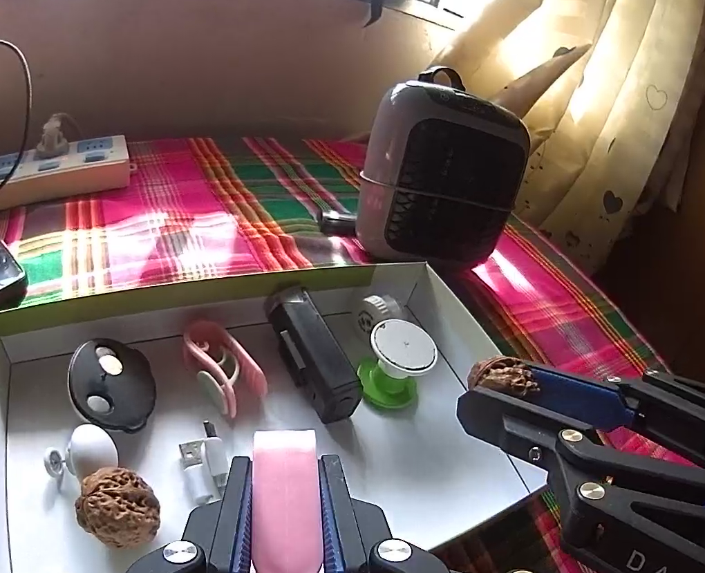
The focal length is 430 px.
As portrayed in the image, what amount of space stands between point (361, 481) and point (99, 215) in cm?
26.2

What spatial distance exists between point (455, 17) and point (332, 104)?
259 mm

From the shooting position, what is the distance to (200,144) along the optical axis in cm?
42.6

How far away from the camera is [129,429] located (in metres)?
0.146

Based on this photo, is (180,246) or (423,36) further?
(423,36)

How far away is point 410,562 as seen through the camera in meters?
0.069

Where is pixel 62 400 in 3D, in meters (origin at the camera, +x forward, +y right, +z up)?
(0.154, -0.129, -0.047)

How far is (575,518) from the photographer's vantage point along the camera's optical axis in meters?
0.082

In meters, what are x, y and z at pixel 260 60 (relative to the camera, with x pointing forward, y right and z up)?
(0.464, -0.100, 0.282)

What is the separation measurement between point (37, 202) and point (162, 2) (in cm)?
27.2

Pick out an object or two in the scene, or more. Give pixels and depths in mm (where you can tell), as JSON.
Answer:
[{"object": "power strip", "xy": [65, 174], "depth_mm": 281}, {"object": "small white knob", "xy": [90, 447], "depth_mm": 122}, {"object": "white cable", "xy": [204, 464]}, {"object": "black oval case", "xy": [110, 383], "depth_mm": 152}, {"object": "pink clip", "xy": [222, 368], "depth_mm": 183}, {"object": "pink band", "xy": [286, 509]}]

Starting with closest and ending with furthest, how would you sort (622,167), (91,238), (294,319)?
1. (294,319)
2. (91,238)
3. (622,167)

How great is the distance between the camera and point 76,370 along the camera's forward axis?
143 millimetres

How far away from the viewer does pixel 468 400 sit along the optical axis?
0.147 metres

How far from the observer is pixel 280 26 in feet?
1.479

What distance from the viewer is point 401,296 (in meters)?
0.267

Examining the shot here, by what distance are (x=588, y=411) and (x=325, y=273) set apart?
0.145 meters

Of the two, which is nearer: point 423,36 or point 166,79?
point 166,79
